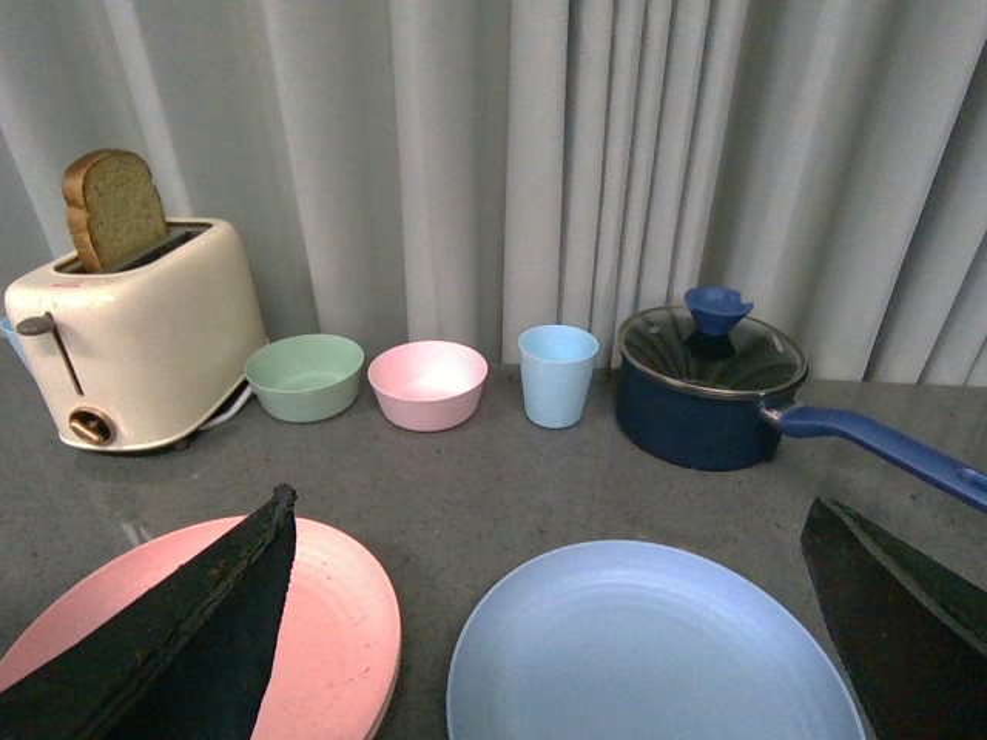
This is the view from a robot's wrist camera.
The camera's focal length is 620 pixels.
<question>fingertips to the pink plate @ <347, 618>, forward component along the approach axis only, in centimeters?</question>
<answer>The pink plate @ <347, 618> is 18.3 cm ahead.</answer>
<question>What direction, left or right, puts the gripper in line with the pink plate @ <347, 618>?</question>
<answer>For the pink plate @ <347, 618>, it's left.</answer>
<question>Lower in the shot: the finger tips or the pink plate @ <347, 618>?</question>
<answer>In the shot, the pink plate @ <347, 618> appears lower than the finger tips.</answer>
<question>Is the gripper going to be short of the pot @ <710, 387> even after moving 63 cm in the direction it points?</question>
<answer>No</answer>
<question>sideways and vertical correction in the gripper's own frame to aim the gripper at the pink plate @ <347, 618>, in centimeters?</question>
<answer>To line the gripper up with the pink plate @ <347, 618> in its own frame, it should move 10.1 cm to the left and 25.7 cm down.</answer>
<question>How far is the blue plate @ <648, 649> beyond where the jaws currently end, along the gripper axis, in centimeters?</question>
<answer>Approx. 17.1 cm.</answer>
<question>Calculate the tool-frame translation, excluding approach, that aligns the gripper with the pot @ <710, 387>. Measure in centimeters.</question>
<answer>To center the pot @ <710, 387> on the tool axis, the gripper moves 16.9 cm to the right and 19.1 cm down.</answer>
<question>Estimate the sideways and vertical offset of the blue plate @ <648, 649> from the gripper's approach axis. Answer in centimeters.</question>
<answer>Move the gripper 8.8 cm to the right and 27.0 cm down.</answer>
